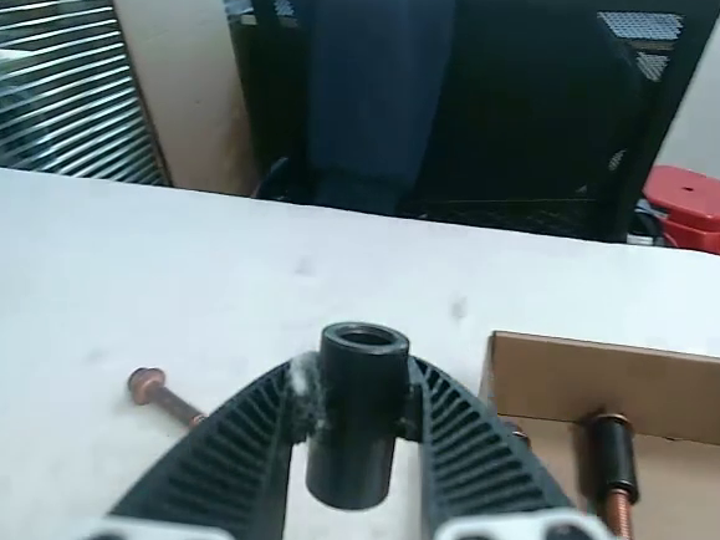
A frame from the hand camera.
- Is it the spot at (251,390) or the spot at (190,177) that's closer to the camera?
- The spot at (251,390)
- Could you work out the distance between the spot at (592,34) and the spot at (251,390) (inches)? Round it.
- 23 inches
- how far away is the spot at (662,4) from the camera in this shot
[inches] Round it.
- 20 inches
